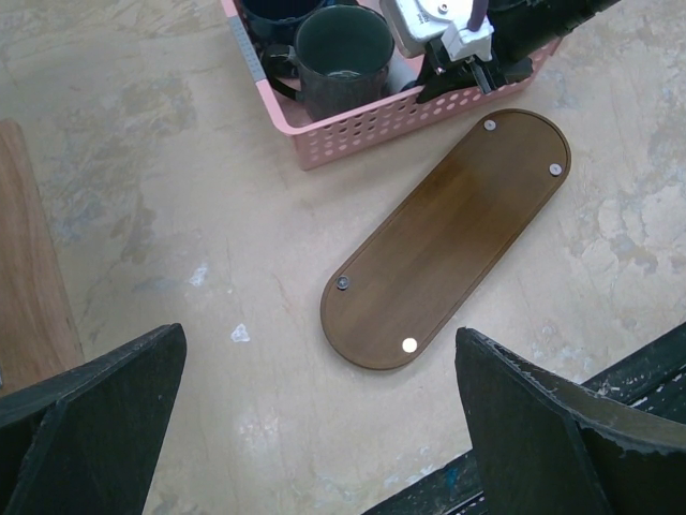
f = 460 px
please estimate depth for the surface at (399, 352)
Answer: around 38.8cm
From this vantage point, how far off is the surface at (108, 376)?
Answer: around 9.8cm
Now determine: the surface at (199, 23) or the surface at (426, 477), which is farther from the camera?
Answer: the surface at (199, 23)
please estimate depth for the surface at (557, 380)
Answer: around 9.8cm
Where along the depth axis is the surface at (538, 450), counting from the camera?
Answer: around 8.6cm
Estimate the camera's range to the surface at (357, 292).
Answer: around 40.5cm
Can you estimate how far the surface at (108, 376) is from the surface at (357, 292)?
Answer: around 31.3cm
